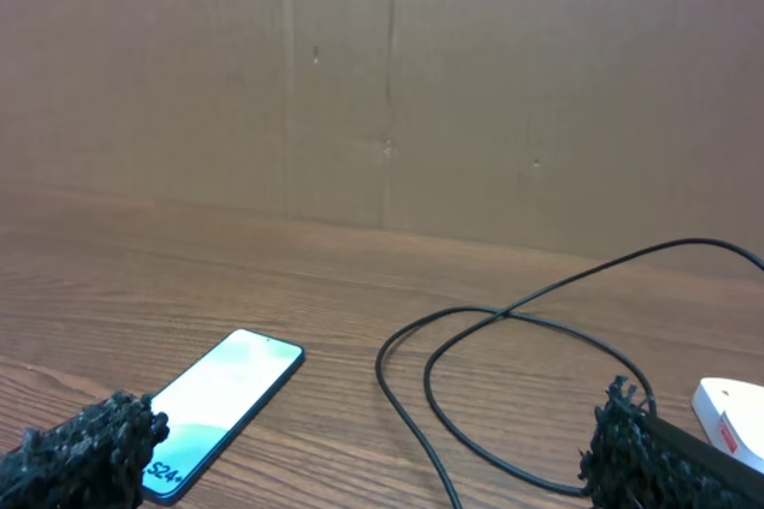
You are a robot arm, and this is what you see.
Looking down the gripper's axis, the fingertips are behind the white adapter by 0.131 metres.
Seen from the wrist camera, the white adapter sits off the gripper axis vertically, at 0.136 metres down.
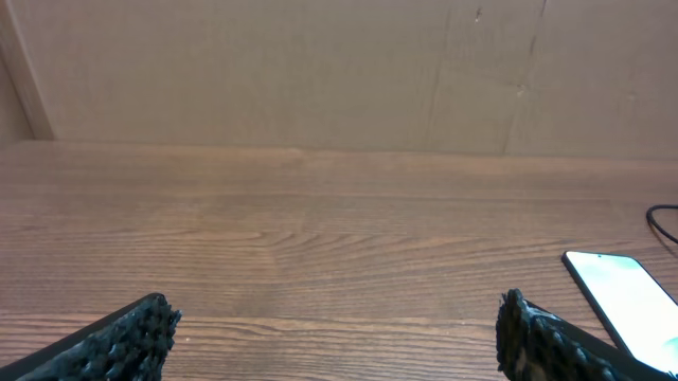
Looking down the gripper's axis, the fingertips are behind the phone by 0.168 metres.
